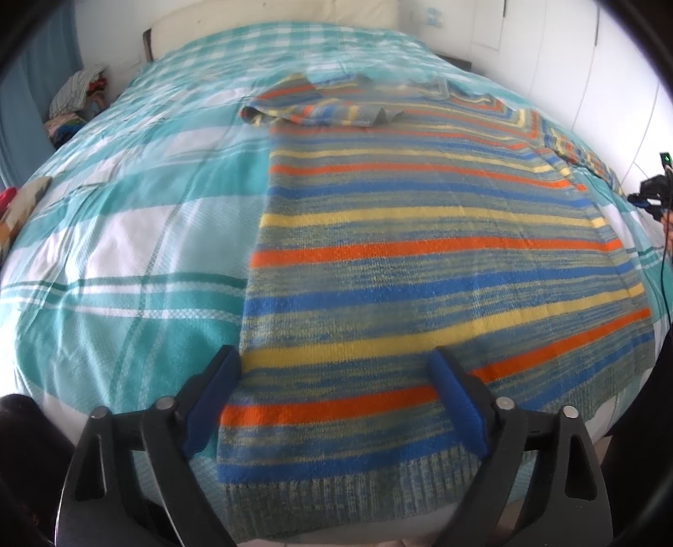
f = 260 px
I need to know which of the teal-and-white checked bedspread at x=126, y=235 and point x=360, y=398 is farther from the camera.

the teal-and-white checked bedspread at x=126, y=235

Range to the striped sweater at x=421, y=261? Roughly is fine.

~13cm

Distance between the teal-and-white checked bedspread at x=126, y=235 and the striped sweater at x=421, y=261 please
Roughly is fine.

~21cm

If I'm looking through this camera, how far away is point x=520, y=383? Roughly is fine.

~10cm

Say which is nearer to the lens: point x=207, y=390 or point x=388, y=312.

point x=207, y=390

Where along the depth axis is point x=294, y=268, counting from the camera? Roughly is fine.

~13cm

